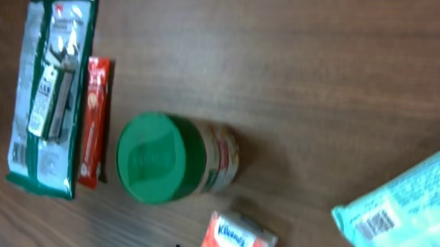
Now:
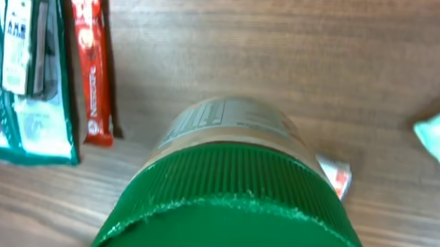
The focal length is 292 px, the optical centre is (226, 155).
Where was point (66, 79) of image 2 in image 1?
[76, 129]
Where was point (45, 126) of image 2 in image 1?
[54, 163]
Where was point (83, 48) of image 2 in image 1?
[90, 107]
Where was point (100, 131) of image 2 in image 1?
[88, 173]
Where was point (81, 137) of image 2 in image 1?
[77, 177]
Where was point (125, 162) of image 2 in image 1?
[104, 203]
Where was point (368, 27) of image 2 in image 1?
[297, 113]
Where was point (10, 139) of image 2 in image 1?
[30, 170]
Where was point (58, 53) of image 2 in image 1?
[74, 109]
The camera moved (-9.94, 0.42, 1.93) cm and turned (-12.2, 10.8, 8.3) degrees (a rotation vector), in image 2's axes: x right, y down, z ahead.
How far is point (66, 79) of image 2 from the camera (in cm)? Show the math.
In image 1: (76, 129)
Lens distortion: small
With the camera's turn undone = (76, 129) rotated by (12.2, -10.8, -8.3) degrees = (-17, 87)
Parallax in x = -17 − 66 = -83 px
Pixels from centre = -17 − 226 = -243 px
Depth = (focal length × move right − pixels from centre × move ahead) ÷ parallax = (292 × (-9.94) − (-243) × 1.93) ÷ (-83) = (-2902.48 − (-468.99)) ÷ (-83) = -2433.49 ÷ (-83) = 29.3 cm
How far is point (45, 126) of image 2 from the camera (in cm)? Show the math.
In image 1: (54, 163)
Lens distortion: small
With the camera's turn undone = (54, 163) rotated by (12.2, -10.8, -8.3) degrees = (-34, 130)
Parallax in x = -34 − 45 = -79 px
Pixels from centre = -34 − 226 = -260 px
Depth = (focal length × move right − pixels from centre × move ahead) ÷ parallax = (292 × (-9.94) − (-260) × 1.93) ÷ (-79) = (-2902.48 − (-501.8)) ÷ (-79) = -2400.68 ÷ (-79) = 30.4 cm
